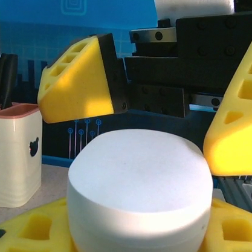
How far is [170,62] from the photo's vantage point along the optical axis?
0.515 feet

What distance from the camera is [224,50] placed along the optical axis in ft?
0.43

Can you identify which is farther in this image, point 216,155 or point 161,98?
point 161,98

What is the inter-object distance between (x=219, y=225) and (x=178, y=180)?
0.02 m

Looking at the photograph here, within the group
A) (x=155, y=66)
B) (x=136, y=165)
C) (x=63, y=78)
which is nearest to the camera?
(x=136, y=165)

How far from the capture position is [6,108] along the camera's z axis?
0.51 metres

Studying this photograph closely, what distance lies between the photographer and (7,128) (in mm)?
455

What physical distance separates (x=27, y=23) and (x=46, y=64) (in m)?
0.13

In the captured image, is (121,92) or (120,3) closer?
(121,92)

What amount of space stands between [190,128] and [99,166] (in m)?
0.65

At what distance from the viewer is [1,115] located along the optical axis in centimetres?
45.4

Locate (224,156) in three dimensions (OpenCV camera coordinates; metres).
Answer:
(0.032, 0.010, 0.075)

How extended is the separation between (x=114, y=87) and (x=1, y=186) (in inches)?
16.90

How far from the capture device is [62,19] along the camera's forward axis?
674 millimetres

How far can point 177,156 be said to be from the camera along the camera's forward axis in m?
0.07

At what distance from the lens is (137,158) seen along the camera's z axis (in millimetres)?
69

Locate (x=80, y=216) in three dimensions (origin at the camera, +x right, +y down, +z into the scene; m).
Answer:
(-0.011, 0.021, 0.056)

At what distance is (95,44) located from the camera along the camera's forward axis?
0.514 feet

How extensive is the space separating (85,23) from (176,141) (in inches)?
26.32

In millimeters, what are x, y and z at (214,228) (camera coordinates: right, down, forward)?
(24, 27, 62)

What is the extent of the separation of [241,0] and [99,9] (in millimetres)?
544

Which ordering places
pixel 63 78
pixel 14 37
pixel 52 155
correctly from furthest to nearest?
pixel 52 155 > pixel 14 37 > pixel 63 78

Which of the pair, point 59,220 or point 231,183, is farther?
point 231,183
